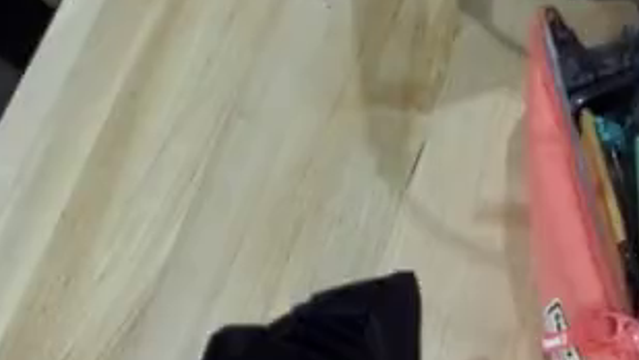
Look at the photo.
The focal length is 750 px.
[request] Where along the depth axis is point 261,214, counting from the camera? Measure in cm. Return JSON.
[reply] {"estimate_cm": 48.2}
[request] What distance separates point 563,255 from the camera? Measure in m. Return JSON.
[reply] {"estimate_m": 0.332}
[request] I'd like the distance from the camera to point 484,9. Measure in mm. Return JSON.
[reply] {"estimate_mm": 489}
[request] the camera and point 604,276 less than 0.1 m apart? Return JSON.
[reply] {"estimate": false}
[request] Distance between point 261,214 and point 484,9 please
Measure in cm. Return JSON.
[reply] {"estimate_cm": 19.5}
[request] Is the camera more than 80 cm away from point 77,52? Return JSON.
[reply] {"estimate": false}
